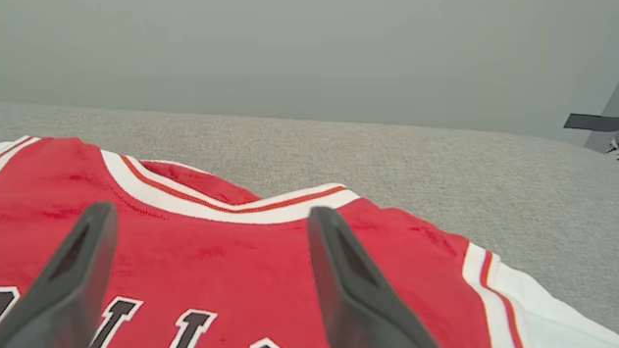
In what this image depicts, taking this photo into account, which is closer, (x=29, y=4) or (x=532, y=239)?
(x=532, y=239)

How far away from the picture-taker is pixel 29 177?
0.24 meters

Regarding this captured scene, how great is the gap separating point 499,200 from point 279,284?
201 millimetres

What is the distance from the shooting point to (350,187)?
0.32 m

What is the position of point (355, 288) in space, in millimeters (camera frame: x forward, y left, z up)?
(85, -7, -19)

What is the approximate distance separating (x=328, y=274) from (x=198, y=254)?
124mm

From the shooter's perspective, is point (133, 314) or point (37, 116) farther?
point (37, 116)

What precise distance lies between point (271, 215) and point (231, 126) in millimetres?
156

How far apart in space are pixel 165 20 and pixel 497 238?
419mm

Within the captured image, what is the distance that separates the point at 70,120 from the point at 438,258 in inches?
10.96

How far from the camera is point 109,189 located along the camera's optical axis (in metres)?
0.24

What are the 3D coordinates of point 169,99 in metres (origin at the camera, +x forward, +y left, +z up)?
(0.597, 0.178, 0.096)

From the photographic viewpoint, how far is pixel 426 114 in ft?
2.10

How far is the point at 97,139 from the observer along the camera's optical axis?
12.93 inches

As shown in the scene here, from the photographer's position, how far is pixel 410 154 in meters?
0.38

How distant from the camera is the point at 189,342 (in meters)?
0.16

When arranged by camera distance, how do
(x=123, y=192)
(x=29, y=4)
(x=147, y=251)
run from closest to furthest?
(x=147, y=251) → (x=123, y=192) → (x=29, y=4)

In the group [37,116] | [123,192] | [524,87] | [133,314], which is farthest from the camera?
[524,87]

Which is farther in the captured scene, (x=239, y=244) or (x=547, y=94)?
(x=547, y=94)

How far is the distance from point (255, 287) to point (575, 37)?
543 mm

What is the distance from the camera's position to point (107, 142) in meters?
0.33

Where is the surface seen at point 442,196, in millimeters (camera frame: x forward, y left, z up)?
(335, -82, -14)

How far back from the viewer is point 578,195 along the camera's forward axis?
1.212 ft
